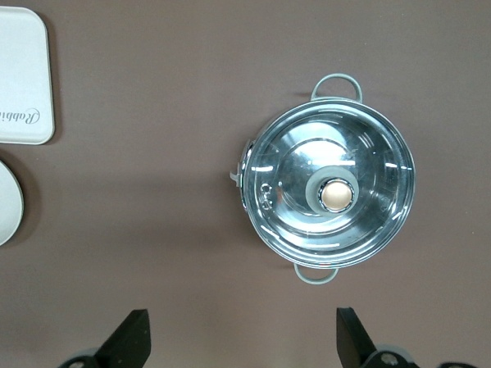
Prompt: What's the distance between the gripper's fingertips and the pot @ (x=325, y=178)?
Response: approx. 26.7 cm

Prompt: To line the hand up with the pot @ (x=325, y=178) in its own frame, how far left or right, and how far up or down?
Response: 9.0 cm to the right, 5.7 cm up

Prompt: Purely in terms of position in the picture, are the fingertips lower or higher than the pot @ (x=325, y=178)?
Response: lower

